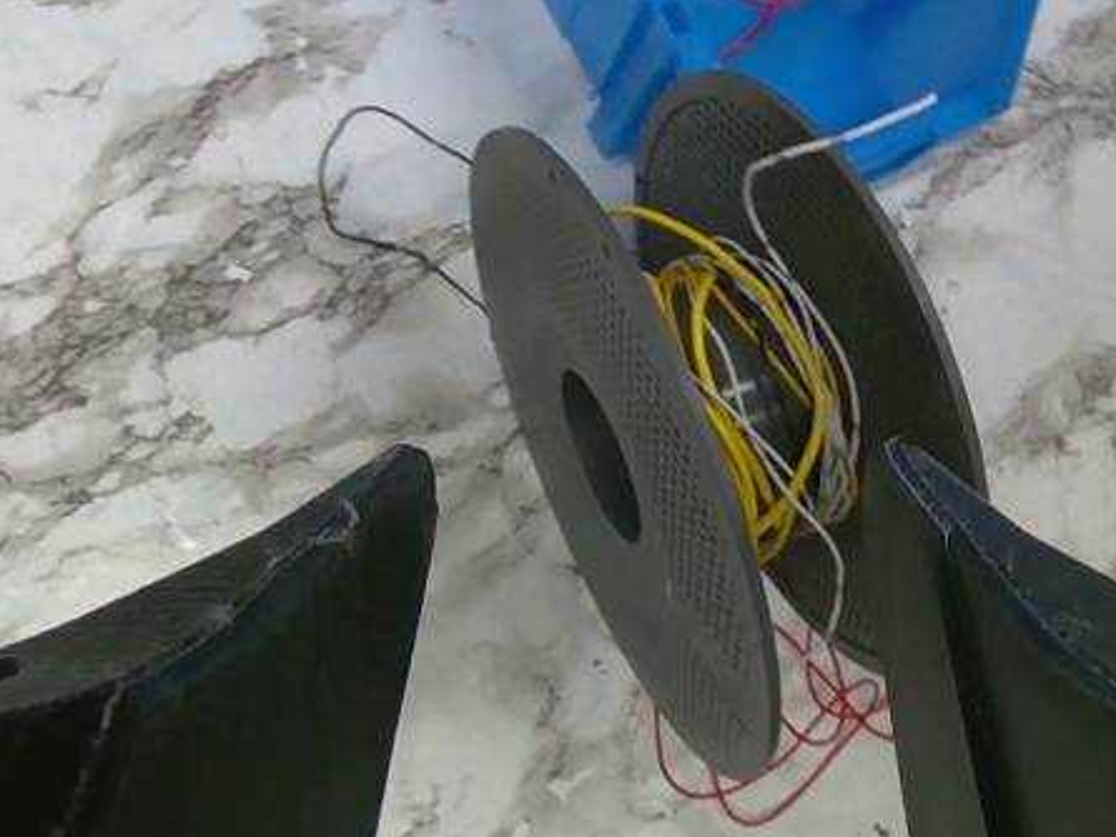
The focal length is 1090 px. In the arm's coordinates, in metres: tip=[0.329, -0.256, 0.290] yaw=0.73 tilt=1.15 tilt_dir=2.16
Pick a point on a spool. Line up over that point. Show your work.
Spool: at (638, 444)
Spot straight below the gripper: (456, 558)
Gap right in the image ≈ 0.028 m
Gap up in the image ≈ 0.021 m
Image right, in the arm's axes = (cos(yaw), sin(yaw)) = (cos(0.73), sin(0.73)) = (0.745, 0.667)
Image up, in the arm's axes = (-sin(yaw), cos(yaw)) = (-0.667, 0.745)
Move = gap right · image right + gap up · image up = 0.028 · (0.745, 0.667) + 0.021 · (-0.667, 0.745) = (0.007, 0.034) m
Goal = tip + move = (0.329, -0.256) + (0.007, 0.034) = (0.336, -0.222) m
Distance to move = √(0.007² + 0.034²) = 0.035 m
Lined up before moving (within 0.02 m)? 0.035 ≥ 0.02, so no
